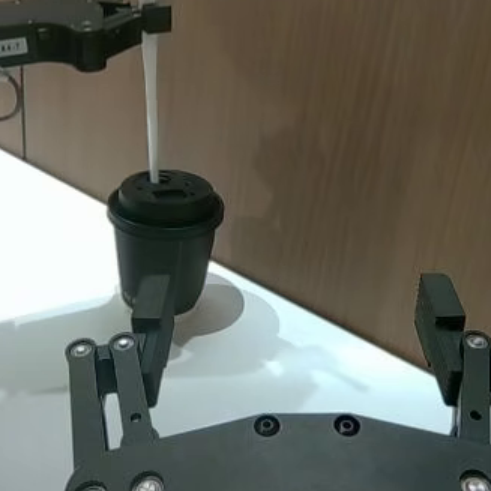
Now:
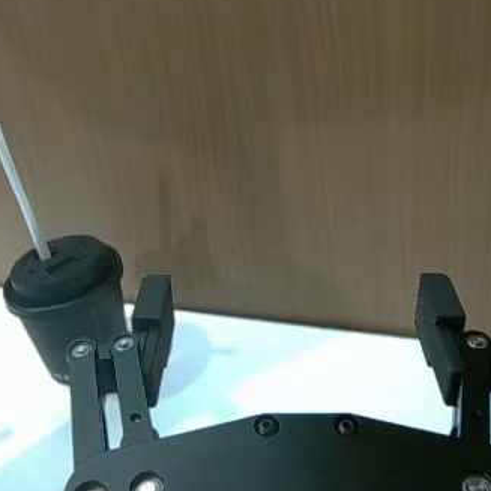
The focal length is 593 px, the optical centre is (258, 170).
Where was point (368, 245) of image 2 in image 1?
[474, 285]
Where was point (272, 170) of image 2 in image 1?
[401, 174]
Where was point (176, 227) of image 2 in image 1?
[285, 201]
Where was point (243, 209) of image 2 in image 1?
[357, 204]
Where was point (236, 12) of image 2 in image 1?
[421, 2]
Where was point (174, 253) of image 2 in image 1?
[274, 226]
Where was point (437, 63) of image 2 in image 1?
out of view
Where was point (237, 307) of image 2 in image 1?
[316, 301]
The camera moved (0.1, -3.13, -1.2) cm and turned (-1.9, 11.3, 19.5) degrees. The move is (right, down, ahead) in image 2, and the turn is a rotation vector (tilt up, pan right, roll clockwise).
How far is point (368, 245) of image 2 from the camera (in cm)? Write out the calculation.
Same point in image 1: (474, 285)
Lens distortion: small
Corrected for the turn = (474, 285) rotated by (1.9, -11.3, -19.5) degrees = (371, 204)
Disparity in y = 204 - 245 = -41 px
Pixels from centre = 204 - 170 = 34 px
Depth = (focal length * move down - pixels from centre * move ahead) / disparity = (593 * (-3.13) - 34 * (-1.2)) / (-41) = (-1856.09 - (-40.8)) / (-41) = -1815.29 / (-41) = 44.3 cm
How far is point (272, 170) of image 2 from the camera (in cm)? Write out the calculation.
Same point in image 1: (401, 174)
Lens distortion: small
Corrected for the turn = (401, 174) rotated by (1.9, -11.3, -19.5) degrees = (274, 127)
Disparity in y = 127 - 170 = -43 px
Pixels from centre = 127 - 170 = -43 px
Depth = (focal length * move down - pixels from centre * move ahead) / disparity = (593 * (-3.13) - (-43) * (-1.2)) / (-43) = (-1856.09 - 51.6) / (-43) = -1907.69 / (-43) = 44.4 cm
